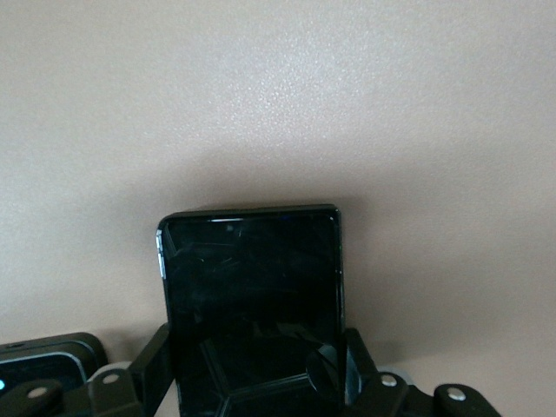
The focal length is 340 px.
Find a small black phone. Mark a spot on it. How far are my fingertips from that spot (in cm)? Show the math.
Where the fingertips would meet: pixel (259, 339), depth ≈ 16.4 cm
Small black phone: pixel (254, 288), depth ≈ 12.6 cm
Ahead = object depth - fingertip depth = 12.6 - 16.4 = -3.8 cm
Right of the fingertips ≈ 0.0 cm
Down from the fingertips ≈ -3.4 cm
Distance = √(ahead² + right² + down²) = √((-3.8)² + 0.0² + (-3.4)²) = 5.1 cm
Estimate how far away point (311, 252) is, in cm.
12.4
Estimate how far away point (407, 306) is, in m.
0.144
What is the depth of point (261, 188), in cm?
13.6
